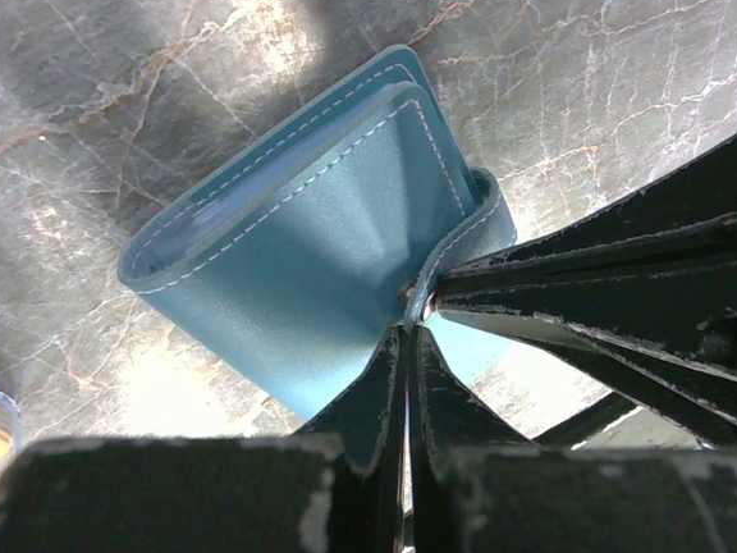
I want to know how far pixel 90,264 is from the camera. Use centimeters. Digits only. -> 12.3
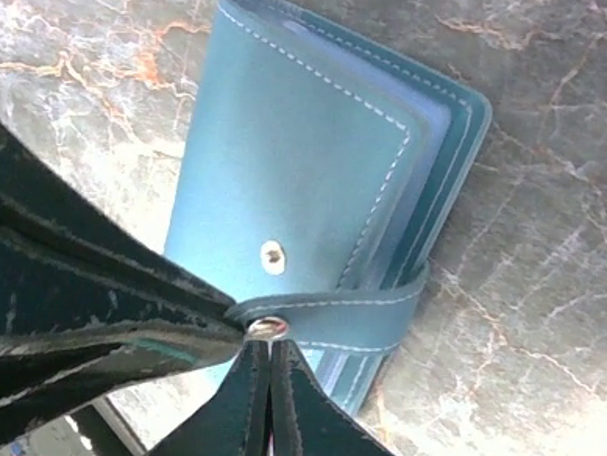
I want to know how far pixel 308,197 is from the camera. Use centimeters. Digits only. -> 16.1
